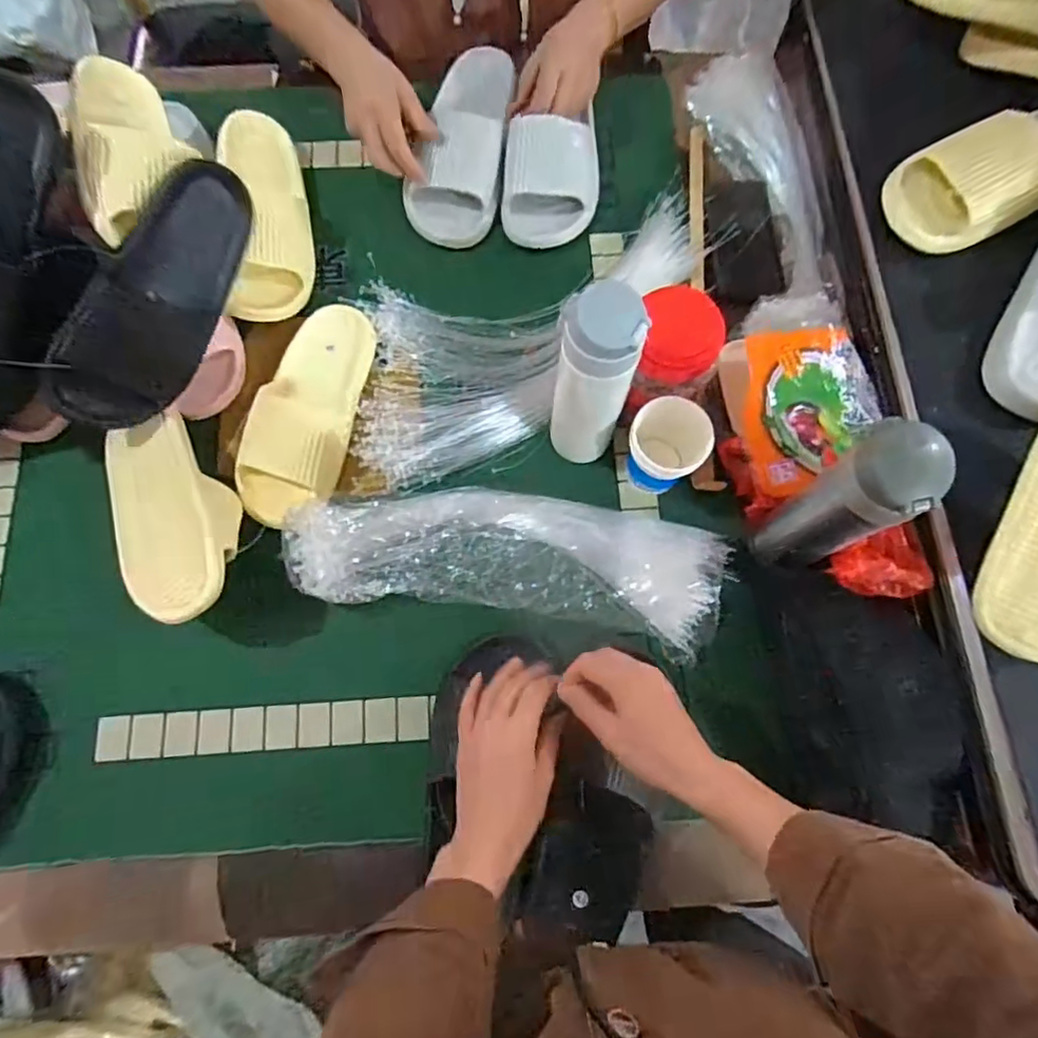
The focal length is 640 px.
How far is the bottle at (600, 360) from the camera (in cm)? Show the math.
Opposite edges: (614, 278), (573, 463)
True span across the view: about 16.9 cm
Span in the image = sqrt((614 - 573)^2 + (463 - 278)^2) = 189 px
Distance from the camera = focal length * true span / span in the image = 640 * 16.9 / 189 = 57.2 cm
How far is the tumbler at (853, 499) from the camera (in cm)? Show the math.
Opposite edges: (779, 561), (927, 423)
True span across the view: about 16.5 cm
Span in the image = sqrt((927 - 779)^2 + (561 - 423)^2) = 202 px
Distance from the camera = focal length * true span / span in the image = 640 * 16.5 / 202 = 52.3 cm
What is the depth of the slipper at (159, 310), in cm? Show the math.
Opposite edges: (193, 159), (100, 428)
True span across the view: about 27.4 cm
Span in the image = sqrt((193 - 100)^2 + (428 - 159)^2) = 285 px
Distance from the camera = focal length * true span / span in the image = 640 * 27.4 / 285 = 61.5 cm
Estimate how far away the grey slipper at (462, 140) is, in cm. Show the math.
Opposite edges: (473, 48), (445, 248)
True span across the view: about 23.6 cm
Span in the image = sqrt((473 - 445)^2 + (248 - 48)^2) = 202 px
Distance from the camera = focal length * true span / span in the image = 640 * 23.6 / 202 = 74.8 cm
